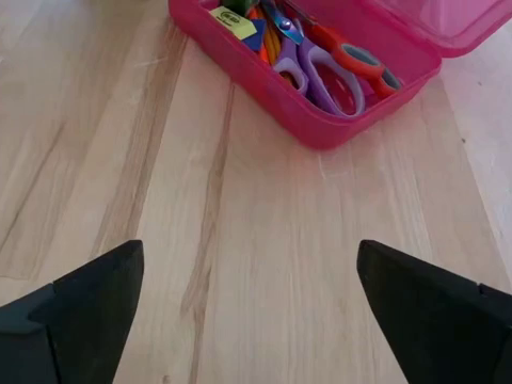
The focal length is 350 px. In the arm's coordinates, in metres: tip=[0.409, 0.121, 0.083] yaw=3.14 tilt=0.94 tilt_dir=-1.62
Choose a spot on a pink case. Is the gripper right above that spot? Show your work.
Pink case: pixel (413, 31)
Where the gripper would land: (224, 319)
Offset right in the picture ≈ 0.154 m
Offset up in the picture ≈ 0.220 m
Picture right, in the arm's axes = (cos(yaw), sin(yaw)) = (cos(3.14), sin(3.14)) = (-1.000, 0.002)
Picture up, in the arm's axes = (-sin(yaw), cos(yaw)) = (-0.002, -1.000)
Move = offset right · picture right + offset up · picture up = 0.154 · (-1.000, 0.002) + 0.220 · (-0.002, -1.000) = (-0.154, -0.220) m
Goal = tip + move = (0.409, 0.121) + (-0.154, -0.220) = (0.255, -0.099) m
Distance to move = √((-0.154)² + (-0.220)²) = 0.269 m
Lined up (within 0.02 m)? 0.269 ≥ 0.02, so no
